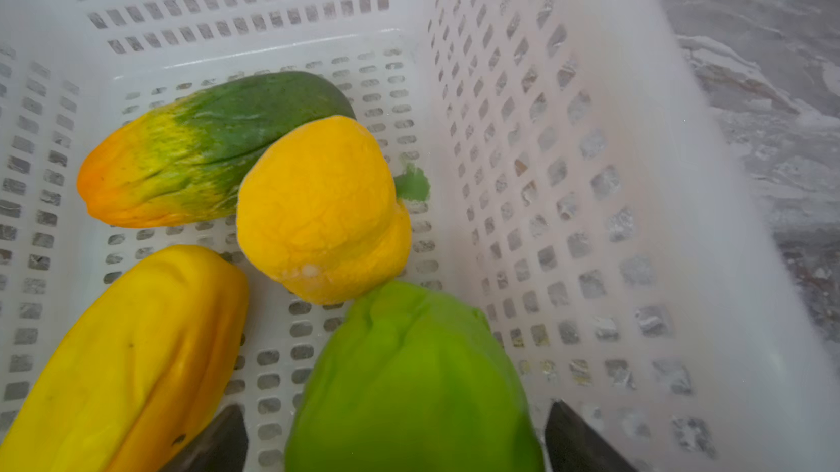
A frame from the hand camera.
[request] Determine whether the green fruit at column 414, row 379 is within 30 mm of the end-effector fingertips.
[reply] yes
